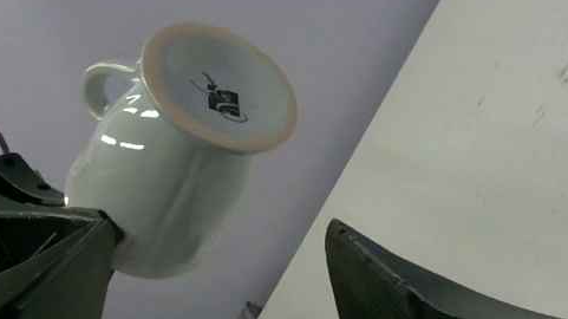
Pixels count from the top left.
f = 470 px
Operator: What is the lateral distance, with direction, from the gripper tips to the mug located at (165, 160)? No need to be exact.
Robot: About 0.02 m left.
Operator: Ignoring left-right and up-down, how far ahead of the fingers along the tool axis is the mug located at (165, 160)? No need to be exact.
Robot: 0.03 m or so.
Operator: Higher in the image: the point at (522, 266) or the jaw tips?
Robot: In the image, the jaw tips appear higher than the point at (522, 266).
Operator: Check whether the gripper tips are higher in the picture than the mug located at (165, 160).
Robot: No.
